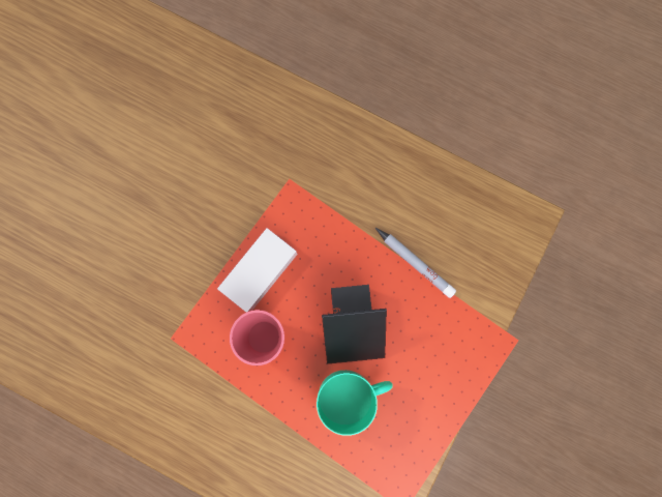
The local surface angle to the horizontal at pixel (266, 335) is 0 deg.
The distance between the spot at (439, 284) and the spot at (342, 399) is 21.2 cm.
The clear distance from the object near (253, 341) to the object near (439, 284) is 19.3 cm.
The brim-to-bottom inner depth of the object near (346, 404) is 8.0 cm.
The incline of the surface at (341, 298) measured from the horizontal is 0 deg.
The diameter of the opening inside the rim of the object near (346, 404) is 7.5 cm.
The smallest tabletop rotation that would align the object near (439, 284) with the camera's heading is 51 deg.
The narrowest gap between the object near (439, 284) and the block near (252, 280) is 11.9 cm.
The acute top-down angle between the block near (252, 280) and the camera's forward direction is 36 deg.
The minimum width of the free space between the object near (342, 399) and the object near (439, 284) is 14.9 cm.
